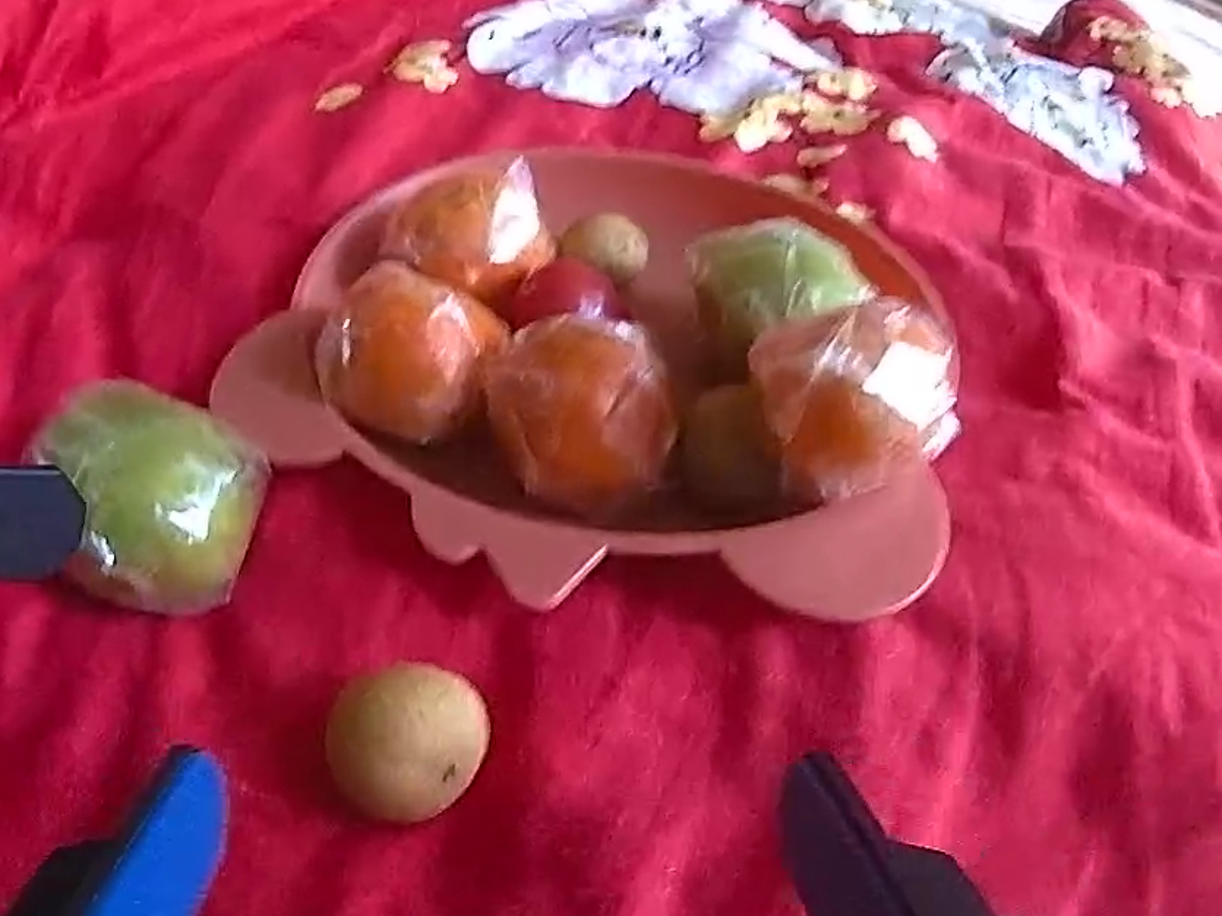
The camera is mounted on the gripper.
Of the green fruit located at column 166, row 485 and the small brown fruit located at column 403, row 729, the narrower object in reality is the small brown fruit.
Horizontal move in the image needed to bring the pink bowl located at column 865, row 556 to the green fruit located at column 166, row 485: left.
For the small brown fruit located at column 403, row 729 to get to the pink bowl located at column 865, row 556, it must be dragged across the image to the right.
